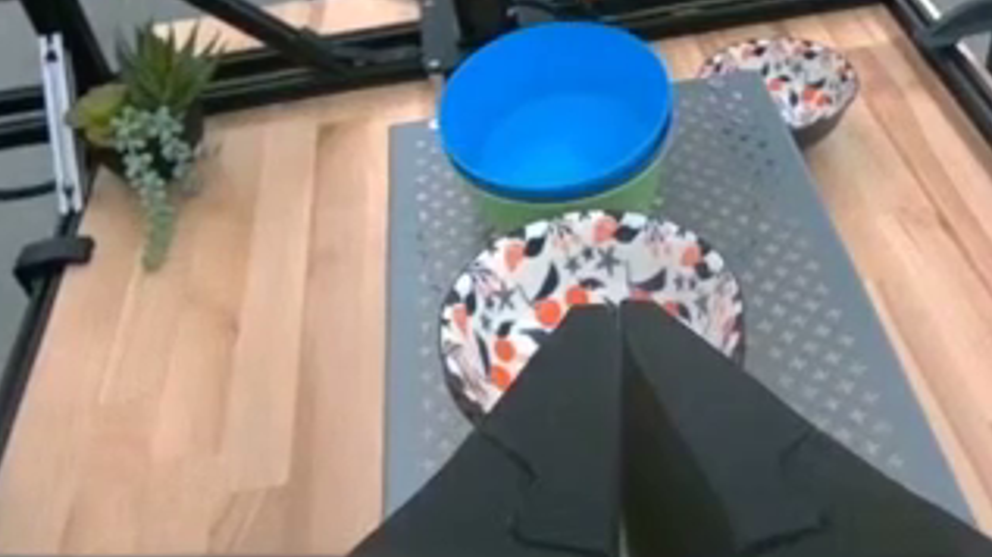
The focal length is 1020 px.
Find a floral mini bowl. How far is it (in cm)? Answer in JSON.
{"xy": [596, 258], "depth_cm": 43.4}
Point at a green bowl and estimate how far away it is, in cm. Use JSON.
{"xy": [524, 211], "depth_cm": 48.6}
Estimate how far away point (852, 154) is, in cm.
78.4
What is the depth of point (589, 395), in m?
0.081
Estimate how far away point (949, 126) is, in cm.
79.1
